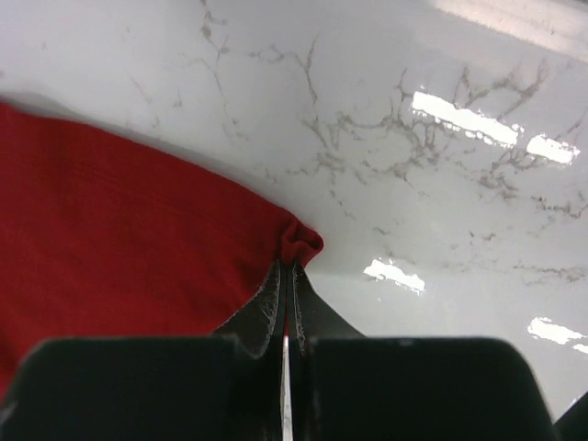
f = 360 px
distance camera to the spot at pixel (550, 147): 120 millimetres.
line length the spot at pixel (284, 253) to the spot at pixel (399, 107): 70 millimetres.
nearer item, the spot at pixel (284, 253) vs the spot at pixel (399, 107): The spot at pixel (399, 107).
the spot at pixel (50, 28) z-depth: 134 millimetres.
distance the spot at pixel (286, 78) to the spot at pixel (175, 290): 105 millimetres.
the spot at pixel (175, 290) range from camera: 166 millimetres.
